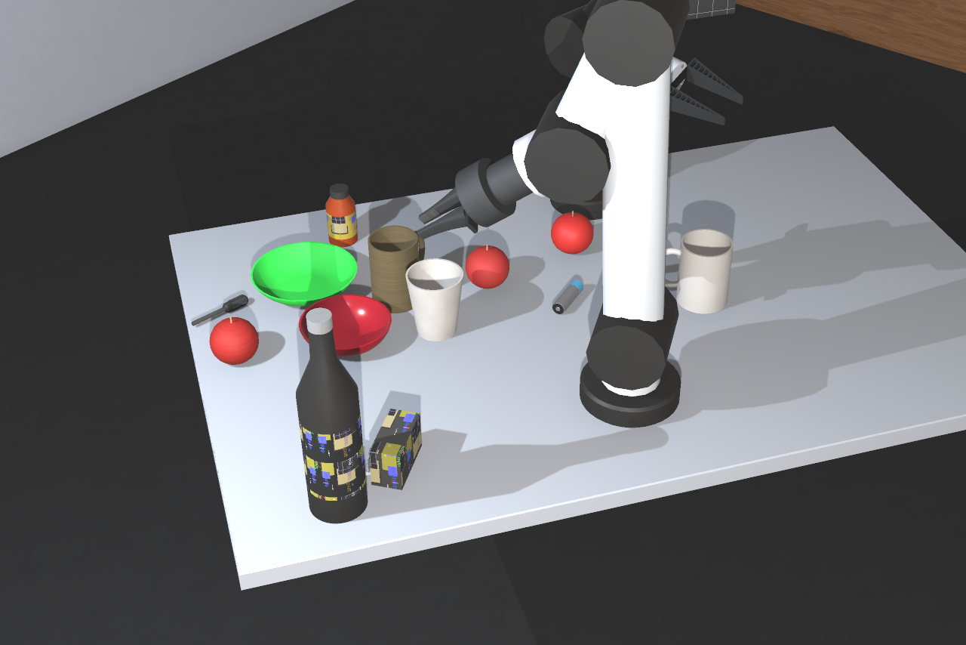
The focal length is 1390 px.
- the mug seen at (702, 270) camera range: 2.1 metres
- viewer distance to the cup seen at (435, 297): 2.0 metres
- sensor-to-point at (680, 302) distance: 2.1 metres
- d_depth(the point at (388, 194), the bowl seen at (353, 322)): 1.9 metres
- the bottle seen at (341, 217) depth value: 2.3 metres
- the bottle seen at (341, 217) ↔ the bowl seen at (353, 322) distance: 0.2 metres
- depth reading for the point at (272, 294): 2.2 metres
- the point at (638, 105) range from camera: 1.7 metres
